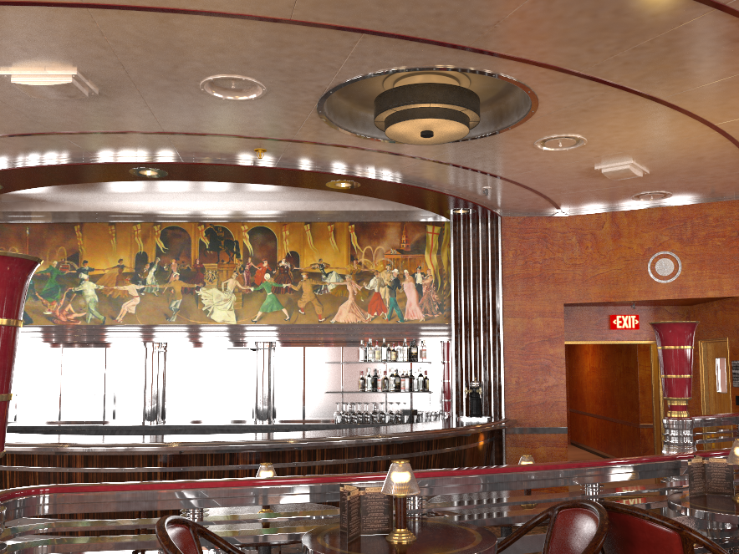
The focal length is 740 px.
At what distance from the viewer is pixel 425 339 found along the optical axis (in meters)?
9.42

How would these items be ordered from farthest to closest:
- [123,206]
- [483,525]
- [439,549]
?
[123,206] > [483,525] > [439,549]

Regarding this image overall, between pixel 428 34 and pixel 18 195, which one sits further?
pixel 18 195

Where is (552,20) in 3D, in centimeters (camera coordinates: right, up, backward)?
(103, 144, -416)

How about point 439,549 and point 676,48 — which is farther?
point 676,48

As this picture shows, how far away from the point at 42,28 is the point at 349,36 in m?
1.75

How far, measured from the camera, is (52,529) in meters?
2.53

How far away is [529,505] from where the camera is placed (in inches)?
148

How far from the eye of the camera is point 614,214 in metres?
9.01

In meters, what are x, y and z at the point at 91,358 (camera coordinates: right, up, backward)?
(-3.60, -1.06, -9.70)

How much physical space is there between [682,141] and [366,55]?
3.24 metres

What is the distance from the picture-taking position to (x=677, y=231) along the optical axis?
8.64 m

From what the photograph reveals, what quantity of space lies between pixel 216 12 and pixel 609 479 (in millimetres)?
3112

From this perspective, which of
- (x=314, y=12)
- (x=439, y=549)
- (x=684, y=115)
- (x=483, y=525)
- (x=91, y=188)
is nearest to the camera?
(x=439, y=549)

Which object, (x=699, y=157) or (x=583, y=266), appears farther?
(x=583, y=266)

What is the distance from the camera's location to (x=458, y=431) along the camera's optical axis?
24.4ft

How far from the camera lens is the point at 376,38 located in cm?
440

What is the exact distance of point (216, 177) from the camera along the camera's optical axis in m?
7.37

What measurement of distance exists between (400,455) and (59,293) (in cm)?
511

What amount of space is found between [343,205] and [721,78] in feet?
17.6

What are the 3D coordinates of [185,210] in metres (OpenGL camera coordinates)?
(-2.37, 0.85, -9.64)

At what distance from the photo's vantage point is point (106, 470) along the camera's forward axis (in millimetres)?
6423

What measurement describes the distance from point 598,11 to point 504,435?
19.6 ft
